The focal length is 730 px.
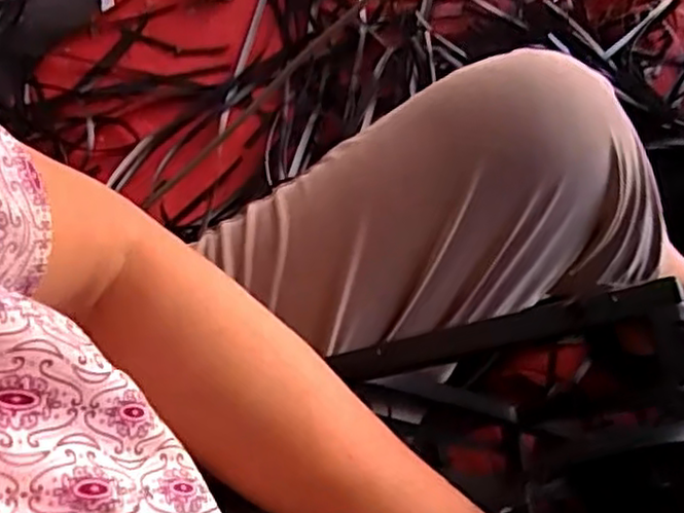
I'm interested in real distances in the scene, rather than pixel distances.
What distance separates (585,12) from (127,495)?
3.019 ft

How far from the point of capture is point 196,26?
0.994 metres

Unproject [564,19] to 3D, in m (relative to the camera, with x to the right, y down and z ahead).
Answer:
(0.294, -0.315, 0.956)

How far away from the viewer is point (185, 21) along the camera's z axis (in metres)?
0.994

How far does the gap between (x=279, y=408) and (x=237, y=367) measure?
25mm

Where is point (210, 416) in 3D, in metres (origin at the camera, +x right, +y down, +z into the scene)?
(-0.056, 0.068, 0.311)

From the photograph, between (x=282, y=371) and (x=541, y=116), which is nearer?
(x=282, y=371)

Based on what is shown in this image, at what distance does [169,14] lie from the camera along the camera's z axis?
99.3 centimetres

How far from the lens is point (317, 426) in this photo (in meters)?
0.309

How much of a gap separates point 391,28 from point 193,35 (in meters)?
0.276

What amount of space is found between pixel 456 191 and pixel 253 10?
685mm

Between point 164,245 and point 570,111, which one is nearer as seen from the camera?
point 164,245

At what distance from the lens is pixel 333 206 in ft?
1.437

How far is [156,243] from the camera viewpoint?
30.4 centimetres

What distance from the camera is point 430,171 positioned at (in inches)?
16.84

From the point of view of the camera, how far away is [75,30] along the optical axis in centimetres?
102.5

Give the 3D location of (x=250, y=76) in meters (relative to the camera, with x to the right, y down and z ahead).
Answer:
(-0.120, -0.236, 0.945)

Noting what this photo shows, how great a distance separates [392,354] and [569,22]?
734 mm

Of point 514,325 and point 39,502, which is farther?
point 514,325

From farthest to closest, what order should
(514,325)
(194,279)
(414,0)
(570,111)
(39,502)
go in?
(414,0)
(570,111)
(514,325)
(194,279)
(39,502)

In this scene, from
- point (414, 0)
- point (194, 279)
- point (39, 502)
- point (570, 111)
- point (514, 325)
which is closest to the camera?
point (39, 502)

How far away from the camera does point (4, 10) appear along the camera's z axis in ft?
3.402

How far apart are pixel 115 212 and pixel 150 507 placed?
0.124 meters
